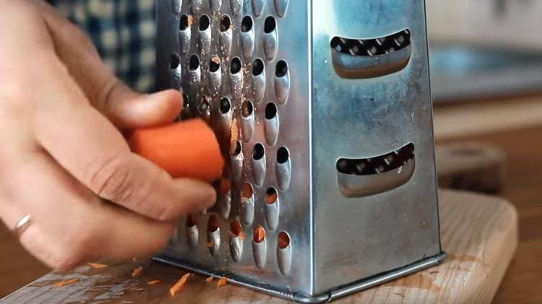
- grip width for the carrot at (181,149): 1.0 in
